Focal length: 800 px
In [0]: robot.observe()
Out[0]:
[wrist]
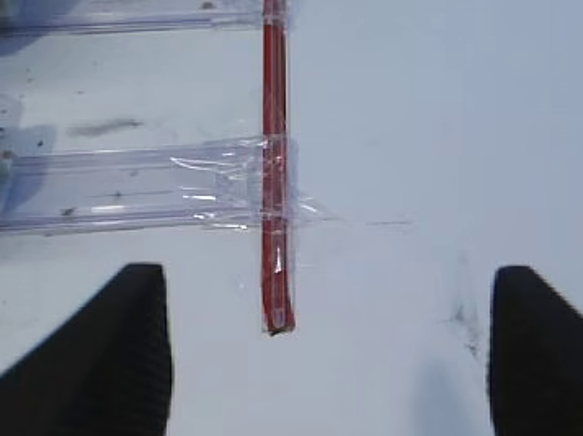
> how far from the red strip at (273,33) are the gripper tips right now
Around 27.6 cm.
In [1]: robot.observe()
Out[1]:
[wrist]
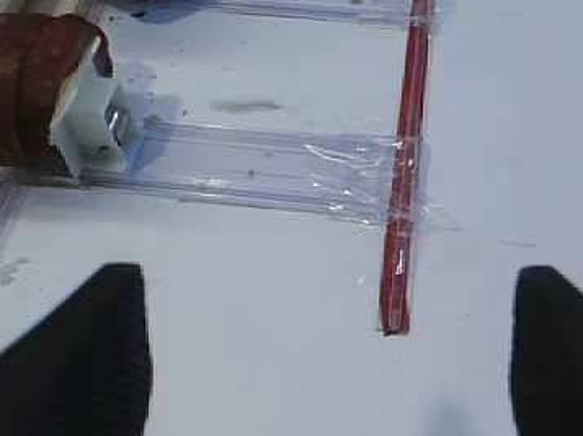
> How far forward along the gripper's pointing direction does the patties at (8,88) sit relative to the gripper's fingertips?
Around 18.4 cm.
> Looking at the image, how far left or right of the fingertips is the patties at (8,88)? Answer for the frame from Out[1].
Left 12.0 cm.
